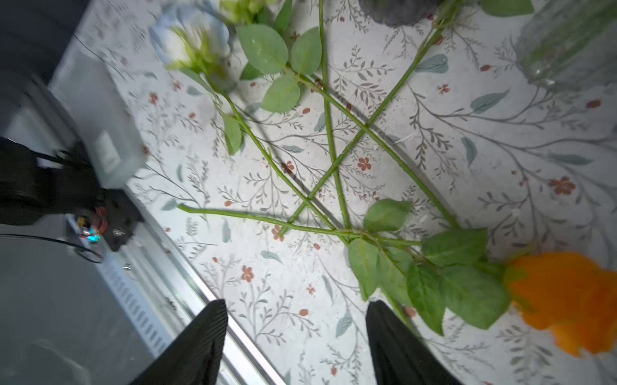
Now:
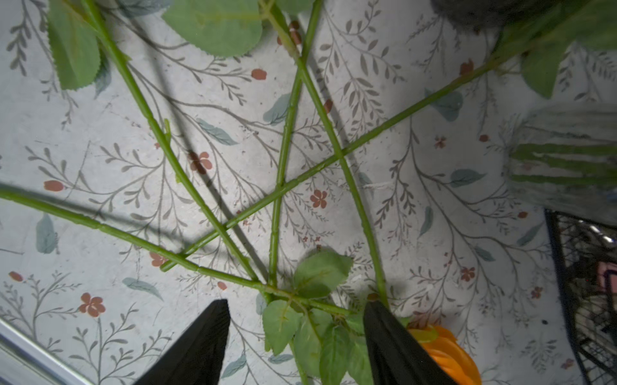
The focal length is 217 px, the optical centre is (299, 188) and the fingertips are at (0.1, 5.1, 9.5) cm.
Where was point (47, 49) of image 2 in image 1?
[224, 143]
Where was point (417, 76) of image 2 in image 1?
[400, 62]
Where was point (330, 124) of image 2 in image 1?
[353, 115]
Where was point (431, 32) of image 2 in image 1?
[398, 38]
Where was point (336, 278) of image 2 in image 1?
[399, 216]
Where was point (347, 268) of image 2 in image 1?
[408, 208]
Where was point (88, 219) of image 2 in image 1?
[242, 213]
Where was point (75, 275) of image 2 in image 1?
[238, 254]
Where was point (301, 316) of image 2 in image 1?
[377, 252]
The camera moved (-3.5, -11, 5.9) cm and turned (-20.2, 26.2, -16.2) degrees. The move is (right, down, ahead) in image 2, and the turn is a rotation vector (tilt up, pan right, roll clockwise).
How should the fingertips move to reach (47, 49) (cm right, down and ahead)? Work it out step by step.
In image 1: (224, 143)
Lens distortion: small
With the camera's turn undone = (224, 143) rotated by (20.2, -26.2, 16.2) degrees = (87, -37)
Shift in y = -37 - 49 = -86 px
Pixels from centre = -37 - 188 = -225 px
Depth = (focal length * move down - pixels from centre * move ahead) / shift = (217 * (-11) - (-225) * 5.9) / (-86) = (-2387 - (-1327.5)) / (-86) = -1059.5 / (-86) = 12.3 cm
Right of the camera ~ -14.4 cm
Down from the camera ~ -7.4 cm
From the fingertips = (right, down, depth) - fingertips = (-14.4, -7.4, 12.3) - (0.1, 5.1, 9.5) = (-14.5, -12.5, 2.8) cm
If I closed now, would that point be between the fingertips? no
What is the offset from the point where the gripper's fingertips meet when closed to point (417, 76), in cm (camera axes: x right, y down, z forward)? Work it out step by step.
In image 1: (400, 62)
Lens distortion: small, but non-square pixels can throw off triangulation
Estimated depth ~ 15.4 cm
Right of the camera ~ 8.4 cm
Down from the camera ~ -7.5 cm
From the fingertips = (right, down, depth) - fingertips = (8.4, -7.5, 15.4) - (0.1, 5.1, 9.5) = (8.3, -12.6, 5.9) cm
If I closed now, would that point be between the fingertips? no
